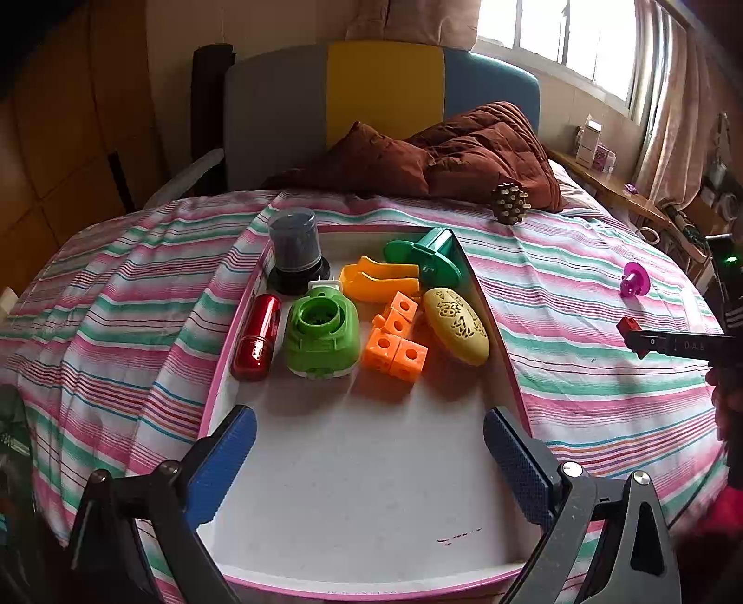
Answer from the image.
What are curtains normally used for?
They are used to cover a window, blocking light and giving privacy.
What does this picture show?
A robot gripper's view of a white tray of small colourful objects resting on a striped bed cover.
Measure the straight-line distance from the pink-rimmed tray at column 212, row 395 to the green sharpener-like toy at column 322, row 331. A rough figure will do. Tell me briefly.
approx 0.08 m
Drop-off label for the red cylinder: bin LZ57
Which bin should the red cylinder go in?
The red cylinder should go in bin LZ57.
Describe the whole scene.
A white tray with a pink rim sits on a bed with a striped cover, holding several small items such as orange linking cubes, a shiny red cylinder and a green plastic piece. Behind it are a brown quilted blanket and a headboard in grey, yellow and blue, with a bright window at the upper right. Two gripper jaws with blue pads reach in from the bottom, and another dark gripper holds a small red object at the right.
